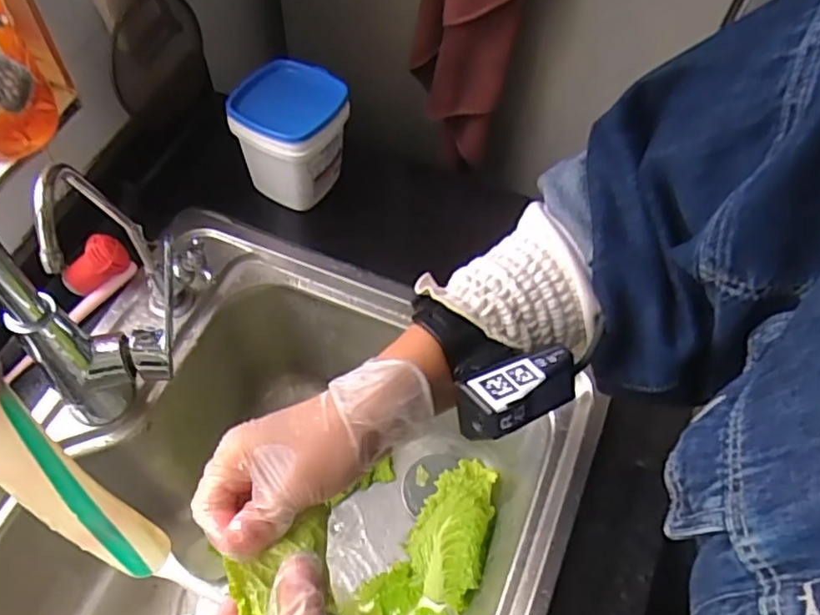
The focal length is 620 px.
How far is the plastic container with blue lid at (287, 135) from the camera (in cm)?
59.4
